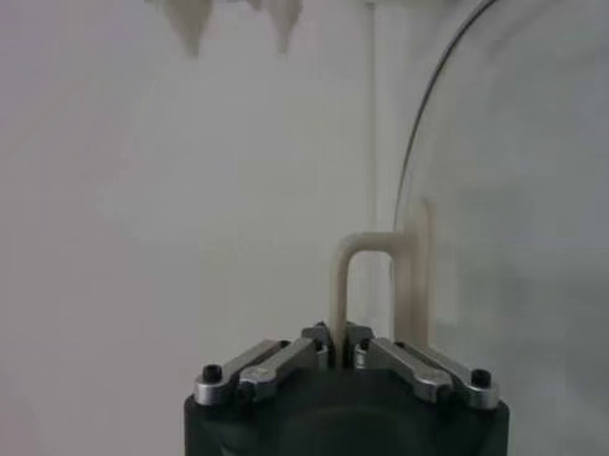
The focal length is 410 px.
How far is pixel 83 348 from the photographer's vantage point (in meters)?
0.420

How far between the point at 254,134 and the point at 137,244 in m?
0.161

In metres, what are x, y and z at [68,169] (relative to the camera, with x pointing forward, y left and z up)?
(0.420, 0.238, 0.059)

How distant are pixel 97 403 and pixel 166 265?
0.527 feet

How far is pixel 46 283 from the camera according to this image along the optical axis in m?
0.423

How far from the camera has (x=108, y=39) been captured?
41.8cm

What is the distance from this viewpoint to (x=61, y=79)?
0.422 metres

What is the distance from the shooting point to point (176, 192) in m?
0.408

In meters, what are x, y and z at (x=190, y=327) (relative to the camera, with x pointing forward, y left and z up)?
(0.409, 0.113, -0.099)

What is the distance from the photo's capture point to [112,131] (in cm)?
41.6

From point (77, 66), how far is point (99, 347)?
0.937 ft

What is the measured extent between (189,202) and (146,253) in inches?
2.63

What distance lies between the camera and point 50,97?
423 millimetres

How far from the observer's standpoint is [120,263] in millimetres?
415

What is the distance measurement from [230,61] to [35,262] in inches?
11.17

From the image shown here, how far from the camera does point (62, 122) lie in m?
0.421

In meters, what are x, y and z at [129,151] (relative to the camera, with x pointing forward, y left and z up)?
(0.414, 0.174, 0.076)

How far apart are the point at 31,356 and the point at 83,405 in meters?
0.074
